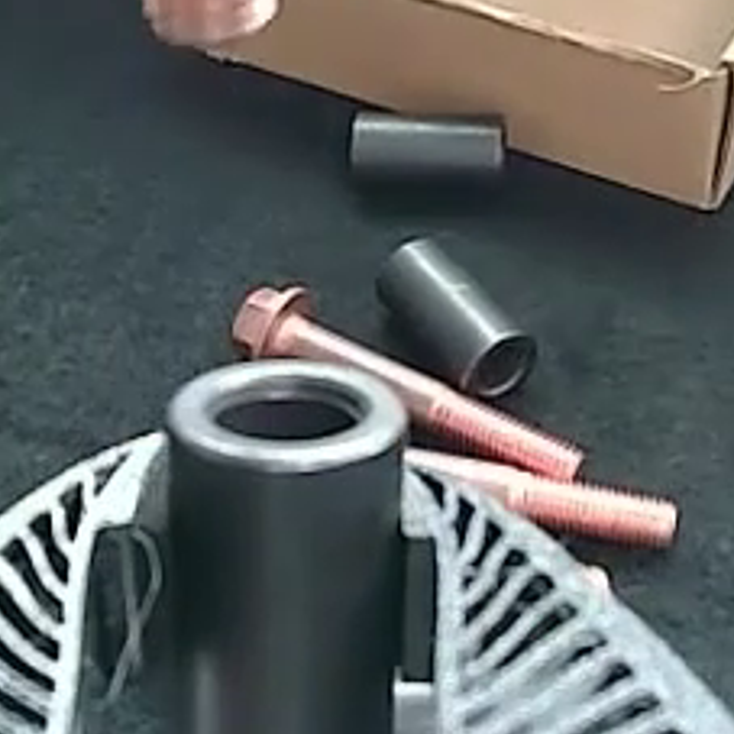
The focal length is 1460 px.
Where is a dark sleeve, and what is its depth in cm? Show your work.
Pixel: (282, 606)
Endpoints: (176, 607), (402, 607)
Size in the image = 402 - 176 = 226 px
Actual size ≈ 1.9 cm
Distance from the camera = focal length · actual size / size in the image = 1460 · 1.9 / 226 = 12.3 cm
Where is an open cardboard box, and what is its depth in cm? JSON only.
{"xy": [515, 75], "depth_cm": 33.9}
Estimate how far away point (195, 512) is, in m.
0.12
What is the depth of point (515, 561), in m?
0.12
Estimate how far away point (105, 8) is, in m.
0.42
